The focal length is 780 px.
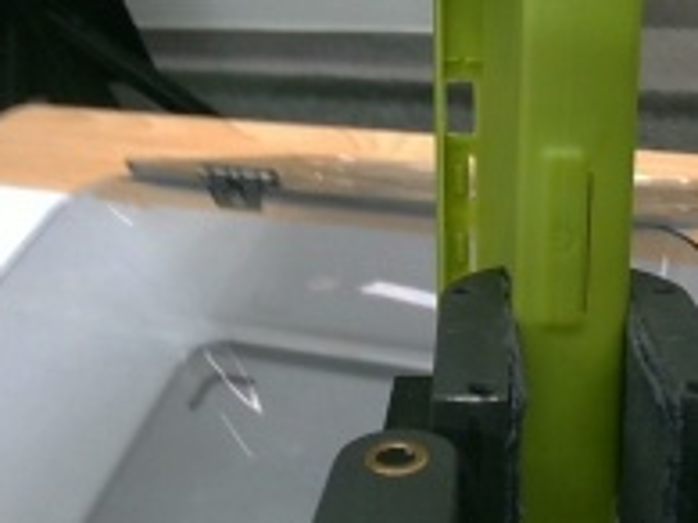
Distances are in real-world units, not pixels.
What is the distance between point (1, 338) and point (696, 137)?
123.3 centimetres

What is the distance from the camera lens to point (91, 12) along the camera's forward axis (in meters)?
1.51

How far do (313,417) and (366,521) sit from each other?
272mm

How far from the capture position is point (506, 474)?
7.4 cm

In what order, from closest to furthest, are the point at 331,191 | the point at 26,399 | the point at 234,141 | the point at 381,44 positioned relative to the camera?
the point at 331,191 < the point at 26,399 < the point at 234,141 < the point at 381,44

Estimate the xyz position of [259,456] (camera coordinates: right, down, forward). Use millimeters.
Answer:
(-35, 79, 323)

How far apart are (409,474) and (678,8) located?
1680 mm

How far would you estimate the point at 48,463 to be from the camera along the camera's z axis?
1.157 feet

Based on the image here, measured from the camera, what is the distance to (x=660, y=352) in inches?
3.09

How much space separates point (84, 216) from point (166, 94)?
124.4 cm

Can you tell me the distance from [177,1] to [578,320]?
1721 mm

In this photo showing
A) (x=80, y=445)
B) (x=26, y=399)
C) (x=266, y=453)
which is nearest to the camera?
(x=26, y=399)

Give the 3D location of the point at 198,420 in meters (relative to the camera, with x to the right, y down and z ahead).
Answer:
(-0.062, 0.068, 0.345)

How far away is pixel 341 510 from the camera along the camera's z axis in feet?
0.21

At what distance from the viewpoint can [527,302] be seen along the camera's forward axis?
0.279 ft

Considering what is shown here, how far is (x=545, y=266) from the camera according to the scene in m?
0.08

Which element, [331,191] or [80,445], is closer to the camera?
[331,191]

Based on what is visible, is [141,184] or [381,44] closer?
[141,184]

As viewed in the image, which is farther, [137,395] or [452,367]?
[137,395]

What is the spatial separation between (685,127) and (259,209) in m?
1.20

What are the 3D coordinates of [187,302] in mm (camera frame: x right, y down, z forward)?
(-75, 20, 396)

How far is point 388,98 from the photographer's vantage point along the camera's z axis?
154.5cm

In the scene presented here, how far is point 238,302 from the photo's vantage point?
0.39 meters
